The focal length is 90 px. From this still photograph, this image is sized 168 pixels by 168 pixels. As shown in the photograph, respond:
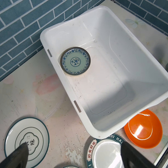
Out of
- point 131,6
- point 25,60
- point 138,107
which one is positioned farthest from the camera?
point 131,6

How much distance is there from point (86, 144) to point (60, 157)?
110mm

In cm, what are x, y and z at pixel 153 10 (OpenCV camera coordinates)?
(40.1, -40.1, 64.4)

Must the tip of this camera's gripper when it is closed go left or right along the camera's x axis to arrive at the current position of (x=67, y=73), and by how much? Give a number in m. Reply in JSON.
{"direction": "left", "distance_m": 0.071}

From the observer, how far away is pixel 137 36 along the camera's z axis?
0.602 metres

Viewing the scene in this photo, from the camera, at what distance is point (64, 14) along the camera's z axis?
51.4 centimetres

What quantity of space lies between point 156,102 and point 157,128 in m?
0.175

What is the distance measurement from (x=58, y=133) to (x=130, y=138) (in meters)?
0.293

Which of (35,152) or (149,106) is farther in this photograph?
(35,152)

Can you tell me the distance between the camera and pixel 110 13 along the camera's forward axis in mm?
427

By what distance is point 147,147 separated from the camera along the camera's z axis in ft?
1.251

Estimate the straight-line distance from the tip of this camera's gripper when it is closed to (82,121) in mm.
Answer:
181

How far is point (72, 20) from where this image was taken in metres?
0.405

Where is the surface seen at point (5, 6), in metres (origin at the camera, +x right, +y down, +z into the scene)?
(-0.262, -0.241, 0.308)

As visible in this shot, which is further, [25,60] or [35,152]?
[25,60]

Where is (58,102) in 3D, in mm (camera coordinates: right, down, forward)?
(-119, 83, 421)

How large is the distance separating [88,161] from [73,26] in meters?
0.517

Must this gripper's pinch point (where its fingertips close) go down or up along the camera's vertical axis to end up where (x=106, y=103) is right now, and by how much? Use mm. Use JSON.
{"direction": "down", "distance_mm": 26}

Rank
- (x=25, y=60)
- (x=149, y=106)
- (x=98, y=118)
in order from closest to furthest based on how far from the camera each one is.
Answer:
(x=149, y=106)
(x=98, y=118)
(x=25, y=60)

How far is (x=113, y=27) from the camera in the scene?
1.443ft

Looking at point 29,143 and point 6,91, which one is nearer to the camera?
point 29,143

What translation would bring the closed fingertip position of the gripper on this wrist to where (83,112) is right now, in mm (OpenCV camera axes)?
(7, 21, 184)

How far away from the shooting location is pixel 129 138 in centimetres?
38.1

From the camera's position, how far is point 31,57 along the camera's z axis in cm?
49.8

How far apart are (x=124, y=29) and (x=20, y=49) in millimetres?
464

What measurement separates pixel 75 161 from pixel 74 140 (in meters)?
0.071

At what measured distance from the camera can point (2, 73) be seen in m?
0.435
